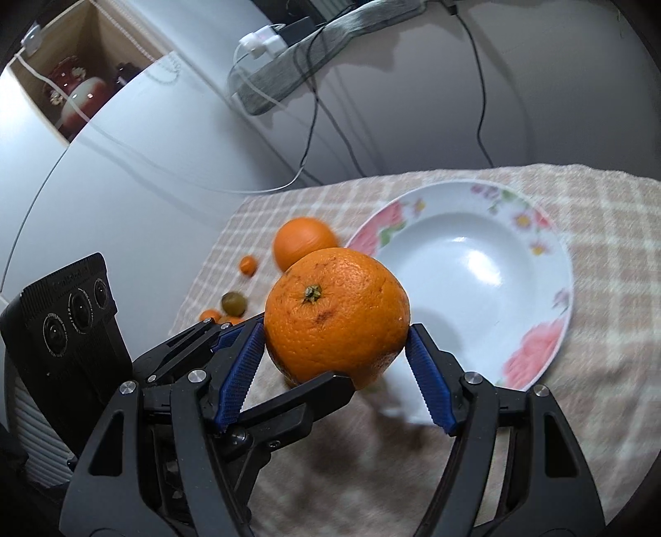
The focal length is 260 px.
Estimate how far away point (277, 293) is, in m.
0.118
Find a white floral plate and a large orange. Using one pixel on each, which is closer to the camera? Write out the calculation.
White floral plate: at (480, 262), depth ~ 16.7 cm
Large orange: at (338, 312), depth ~ 9.9 cm
Comparison: 9.9 < 16.7
Closer: large orange
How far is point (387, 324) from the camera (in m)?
0.101
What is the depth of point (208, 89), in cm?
42.3
